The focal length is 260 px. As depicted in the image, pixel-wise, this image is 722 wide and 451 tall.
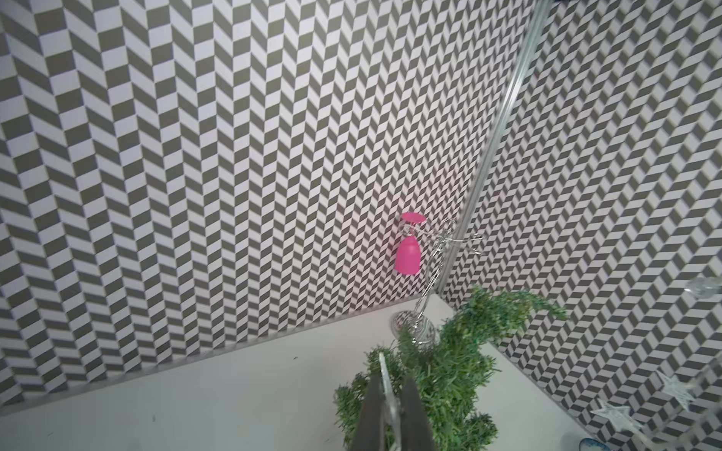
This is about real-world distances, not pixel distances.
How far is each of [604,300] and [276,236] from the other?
0.842 metres

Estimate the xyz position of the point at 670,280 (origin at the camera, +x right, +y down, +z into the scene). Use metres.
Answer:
(0.695, 0.113, 0.518)

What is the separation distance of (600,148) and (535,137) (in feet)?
0.551

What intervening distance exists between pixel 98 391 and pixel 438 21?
98.7 cm

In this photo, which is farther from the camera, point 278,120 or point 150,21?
point 278,120

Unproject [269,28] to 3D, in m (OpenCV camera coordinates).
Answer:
(-0.148, -0.301, 0.452)

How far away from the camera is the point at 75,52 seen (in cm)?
36.7

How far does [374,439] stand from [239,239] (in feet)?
1.866

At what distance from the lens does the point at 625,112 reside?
0.586 m

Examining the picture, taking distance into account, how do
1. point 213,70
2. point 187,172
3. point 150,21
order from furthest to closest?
point 187,172, point 213,70, point 150,21

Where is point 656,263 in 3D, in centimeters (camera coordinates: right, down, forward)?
(68.1, 7.9, 53.7)

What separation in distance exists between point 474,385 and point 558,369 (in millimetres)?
639

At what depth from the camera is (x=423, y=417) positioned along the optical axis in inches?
2.68

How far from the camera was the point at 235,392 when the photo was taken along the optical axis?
0.541 m

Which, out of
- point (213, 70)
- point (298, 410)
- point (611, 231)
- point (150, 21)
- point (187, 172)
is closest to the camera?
point (150, 21)

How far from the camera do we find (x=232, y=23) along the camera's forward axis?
42.8cm

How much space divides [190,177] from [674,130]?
987mm

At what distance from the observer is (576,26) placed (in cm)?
67.1

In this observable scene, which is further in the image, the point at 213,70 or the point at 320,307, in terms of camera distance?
the point at 320,307

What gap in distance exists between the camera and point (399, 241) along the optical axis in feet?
2.734

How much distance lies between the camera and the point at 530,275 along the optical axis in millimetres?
764

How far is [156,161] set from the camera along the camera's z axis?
449 millimetres

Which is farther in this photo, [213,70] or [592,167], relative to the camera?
[592,167]
